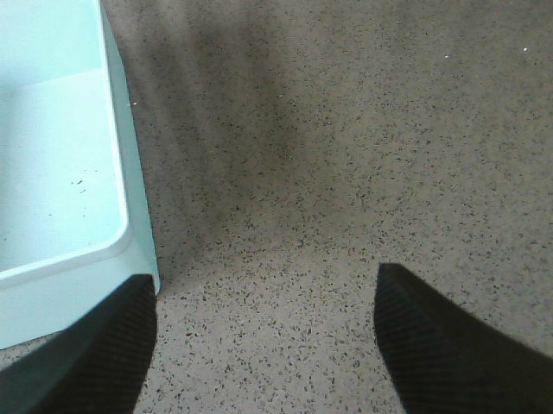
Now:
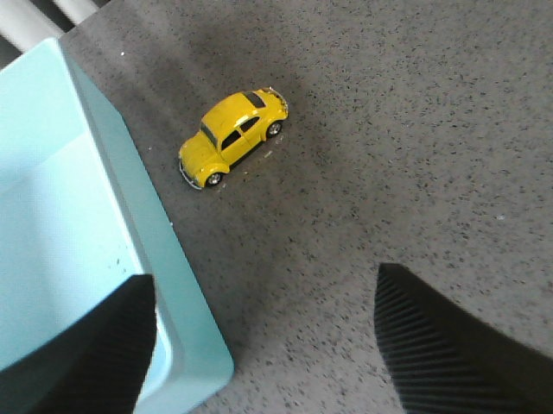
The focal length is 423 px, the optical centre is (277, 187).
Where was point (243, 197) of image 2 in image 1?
[206, 165]
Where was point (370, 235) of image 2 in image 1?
[305, 221]
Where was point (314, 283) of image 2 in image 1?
[246, 246]
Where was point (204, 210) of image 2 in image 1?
[167, 166]
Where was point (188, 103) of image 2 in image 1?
[183, 78]
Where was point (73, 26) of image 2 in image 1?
out of view
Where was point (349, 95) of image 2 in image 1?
[323, 112]
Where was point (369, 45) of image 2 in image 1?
[350, 80]
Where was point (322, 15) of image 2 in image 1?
[320, 47]
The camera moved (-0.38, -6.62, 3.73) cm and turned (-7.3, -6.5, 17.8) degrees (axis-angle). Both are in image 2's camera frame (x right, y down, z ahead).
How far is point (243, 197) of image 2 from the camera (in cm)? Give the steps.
In image 1: (206, 165)
Lens distortion: small
Corrected for the turn = (206, 165) rotated by (7.3, 6.5, -17.8) degrees = (242, 127)
Disparity in y = 127 − 197 = -70 px
Pixels from centre = 127 − 187 = -60 px
Depth = (focal length × move down − pixels from centre × move ahead) ÷ disparity = (423 × (-6.62) − (-60) × 3.73) ÷ (-70) = (-2800.26 − (-223.8)) ÷ (-70) = -2576.46 ÷ (-70) = 36.8 cm
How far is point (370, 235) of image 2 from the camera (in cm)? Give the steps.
In image 1: (305, 221)
Lens distortion: small
Corrected for the turn = (305, 221) rotated by (7.3, 6.5, -17.8) degrees = (354, 150)
Disparity in y = 150 − 235 = -85 px
Pixels from centre = 150 − 187 = -37 px
Depth = (focal length × move down − pixels from centre × move ahead) ÷ disparity = (423 × (-6.62) − (-37) × 3.73) ÷ (-85) = (-2800.26 − (-138.01)) ÷ (-85) = -2662.25 ÷ (-85) = 31.3 cm
